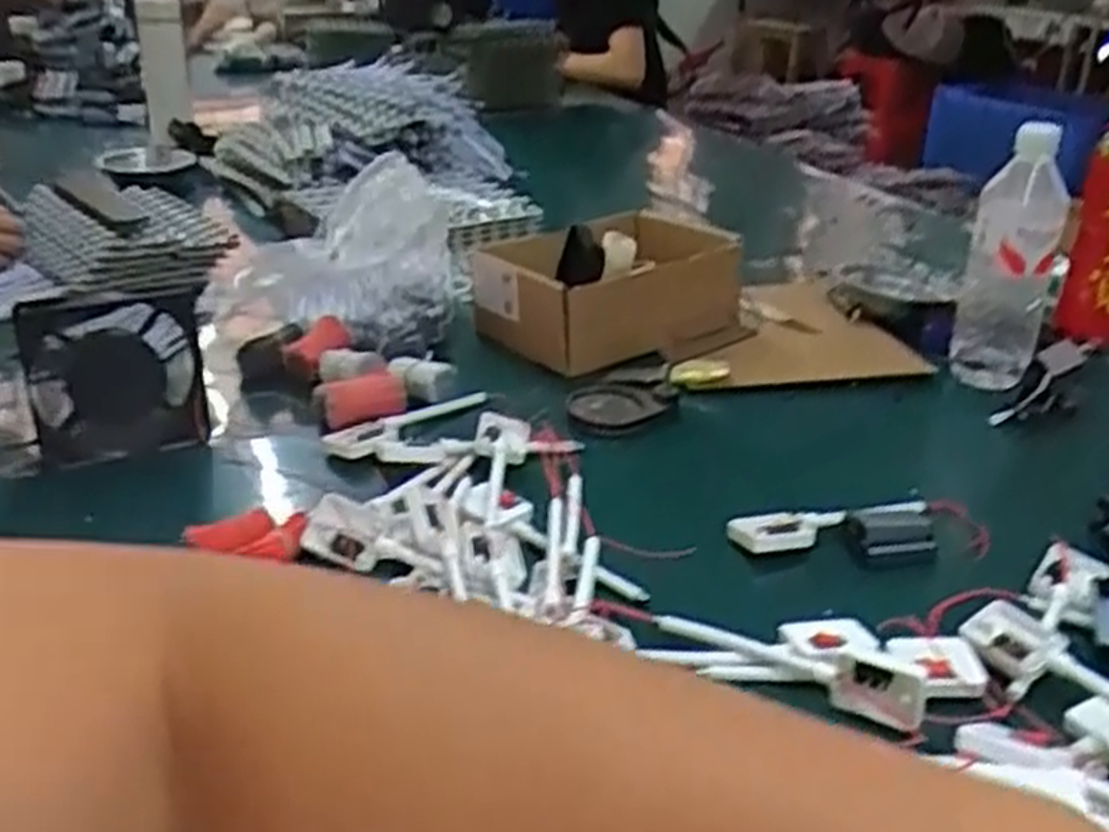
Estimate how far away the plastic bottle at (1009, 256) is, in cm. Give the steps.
Edge pixels: (1045, 121), (979, 389)
Real size ≈ 23.8 cm
Size in the image = √((1045 - 979)² + (389 - 121)²) = 276 px
Focal length ≈ 1100 px
Depth = focal length · real size / size in the image = 1100 · 23.8 / 276 = 94.9 cm
